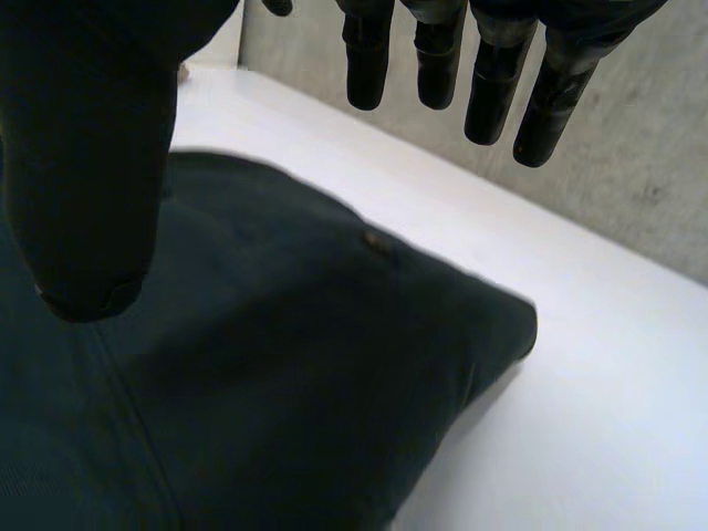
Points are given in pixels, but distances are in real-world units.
Q1. Distance of pixel (324,143) relative to pixel (570,356)? Roughly is fine.
A1. 44 cm

Q2. Distance of pixel (673,28) relative to pixel (669,115)? Roughly is fine.
A2. 9 cm

Q3. Distance of pixel (521,423) relative to pixel (410,60)? Roughly is fine.
A3. 59 cm

Q4. Please report the distance between the lens and pixel (324,143). Roughly is fine.
A4. 63 cm

Q5. Tell me how far into the scene pixel (410,60) sits, measured from the camera. Roughly is fine.
A5. 68 cm

Q6. What distance is pixel (673,28) from the camera at? Roughly is fine.
A6. 48 cm

